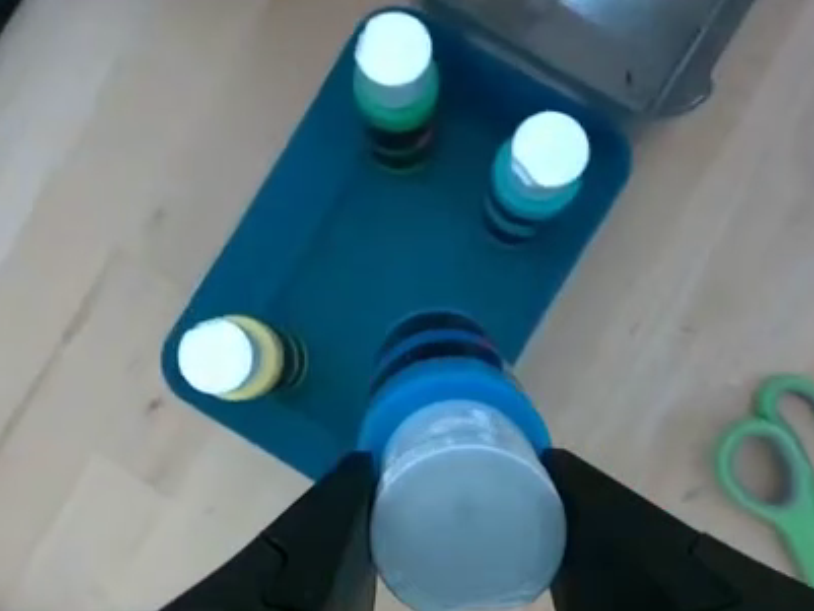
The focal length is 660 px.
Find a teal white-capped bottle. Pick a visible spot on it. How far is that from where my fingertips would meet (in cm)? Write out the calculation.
Where the fingertips would meet: pixel (452, 472), depth ≈ 11.0 cm
Teal white-capped bottle: pixel (396, 76), depth ≈ 23.1 cm
Ahead = object depth - fingertip depth = 23.1 - 11.0 = 12.1 cm
Right of the fingertips ≈ -0.8 cm
Down from the fingertips ≈ -11.8 cm
Straight-line distance = √(ahead² + right² + down²) = √(12.1² + (-0.8)² + (-11.8)²) = 16.9 cm
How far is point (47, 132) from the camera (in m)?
0.338
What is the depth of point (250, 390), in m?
0.255
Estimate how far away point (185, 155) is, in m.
0.334
